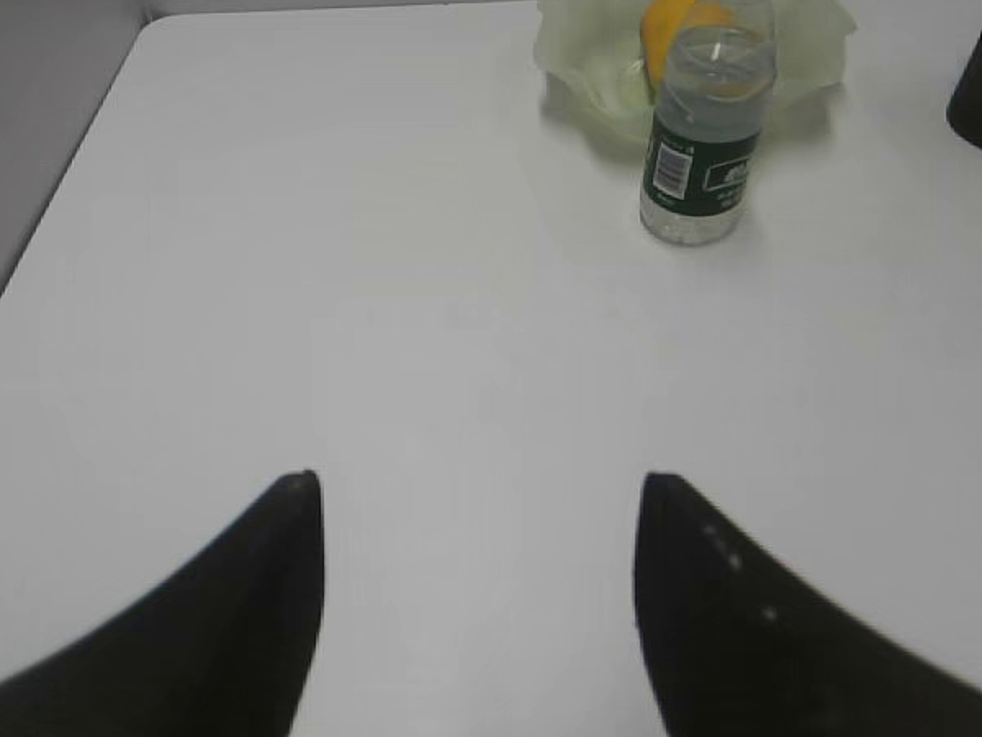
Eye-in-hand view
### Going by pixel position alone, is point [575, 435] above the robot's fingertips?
yes

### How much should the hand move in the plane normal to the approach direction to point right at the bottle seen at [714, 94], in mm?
124 millimetres right, 34 millimetres up

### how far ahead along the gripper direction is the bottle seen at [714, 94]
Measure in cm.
about 32.1 centimetres

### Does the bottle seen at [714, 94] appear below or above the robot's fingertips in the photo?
above

